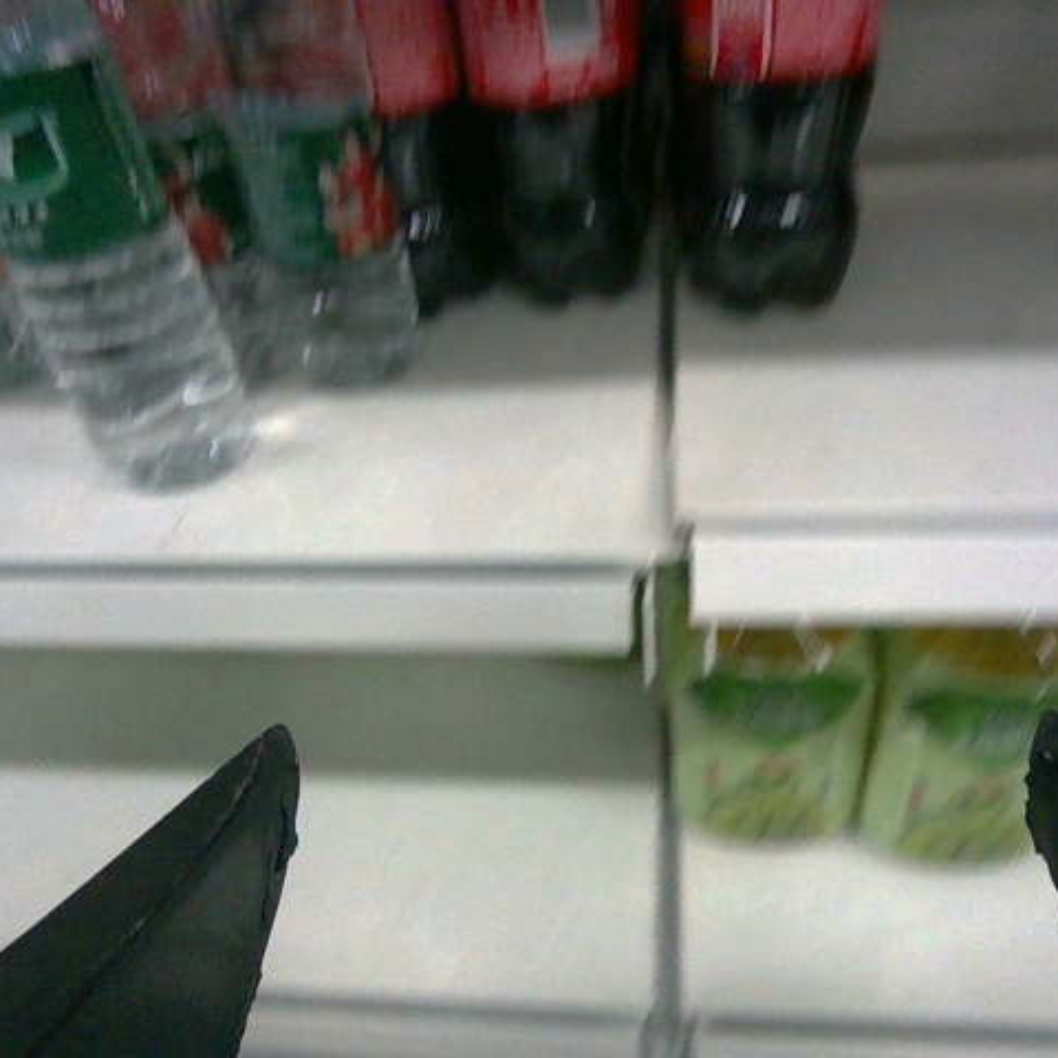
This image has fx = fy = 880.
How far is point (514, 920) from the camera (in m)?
0.464
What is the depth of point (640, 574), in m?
0.306
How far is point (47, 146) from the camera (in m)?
0.266
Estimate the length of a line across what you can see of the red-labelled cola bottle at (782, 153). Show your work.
Actual span ≈ 7.7 cm
Opposite edges: (674, 144), (855, 159)
Span in pixels = √((855 − 674)² + (159 − 144)²) = 182 px
